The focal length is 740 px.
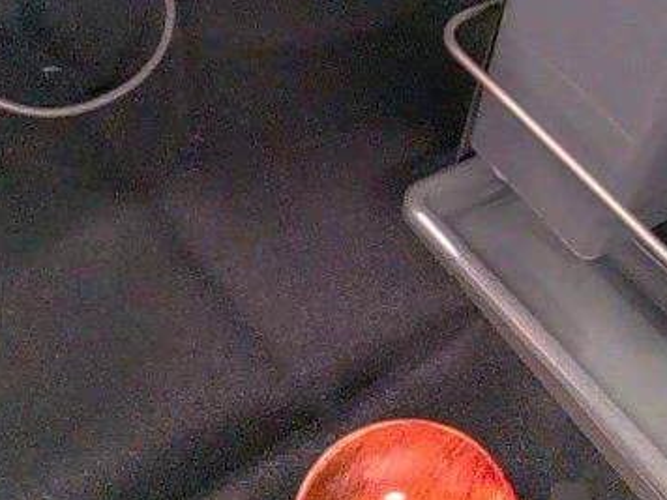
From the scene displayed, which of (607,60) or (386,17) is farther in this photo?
(386,17)

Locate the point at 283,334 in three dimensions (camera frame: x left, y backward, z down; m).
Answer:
(0.016, -0.245, 0.028)

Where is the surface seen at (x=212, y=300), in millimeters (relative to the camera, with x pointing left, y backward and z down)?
(41, -250, 17)

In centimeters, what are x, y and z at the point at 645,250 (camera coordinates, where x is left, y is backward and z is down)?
(-11.1, -25.9, 0.0)

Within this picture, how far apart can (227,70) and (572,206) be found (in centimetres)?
17.0

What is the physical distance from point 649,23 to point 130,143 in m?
0.197

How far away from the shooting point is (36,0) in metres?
0.335

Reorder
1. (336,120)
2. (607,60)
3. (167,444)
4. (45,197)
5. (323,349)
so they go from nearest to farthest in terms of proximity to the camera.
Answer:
(607,60)
(167,444)
(323,349)
(45,197)
(336,120)

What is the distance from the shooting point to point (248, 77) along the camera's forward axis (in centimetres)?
31.6

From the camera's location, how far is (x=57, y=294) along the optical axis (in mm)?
247

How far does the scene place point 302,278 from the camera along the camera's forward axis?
259mm

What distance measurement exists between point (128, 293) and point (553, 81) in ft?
0.496

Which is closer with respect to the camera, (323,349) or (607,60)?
(607,60)

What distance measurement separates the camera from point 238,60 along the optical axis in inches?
12.70

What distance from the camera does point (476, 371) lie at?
0.794 feet

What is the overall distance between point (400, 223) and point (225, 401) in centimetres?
9.3

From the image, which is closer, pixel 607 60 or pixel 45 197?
pixel 607 60

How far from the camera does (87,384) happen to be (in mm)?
229

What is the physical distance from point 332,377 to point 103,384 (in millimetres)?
71

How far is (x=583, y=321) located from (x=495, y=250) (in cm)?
3.9

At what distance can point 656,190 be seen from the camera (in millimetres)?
200

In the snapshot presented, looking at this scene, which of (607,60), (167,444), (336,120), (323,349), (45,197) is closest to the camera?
(607,60)

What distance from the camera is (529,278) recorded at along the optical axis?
25.4 cm
